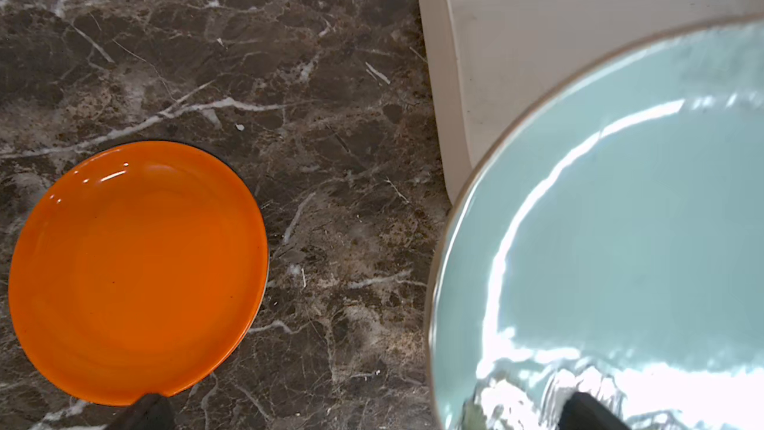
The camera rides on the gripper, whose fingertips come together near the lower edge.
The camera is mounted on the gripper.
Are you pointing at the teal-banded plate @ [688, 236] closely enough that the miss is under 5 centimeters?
No.

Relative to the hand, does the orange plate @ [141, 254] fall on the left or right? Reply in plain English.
To bring the tool in line with the orange plate @ [141, 254], nudge it left.

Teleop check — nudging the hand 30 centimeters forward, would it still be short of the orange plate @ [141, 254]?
No.

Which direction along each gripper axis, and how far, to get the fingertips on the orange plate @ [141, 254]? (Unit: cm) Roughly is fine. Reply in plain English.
Measured from the fingertips in the gripper's frame, the orange plate @ [141, 254] lies 15 centimeters to the left, 6 centimeters down and 16 centimeters forward.

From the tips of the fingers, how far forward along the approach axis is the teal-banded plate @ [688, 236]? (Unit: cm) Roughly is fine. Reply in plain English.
The axial distance from the jaws to the teal-banded plate @ [688, 236] is 5 centimeters.

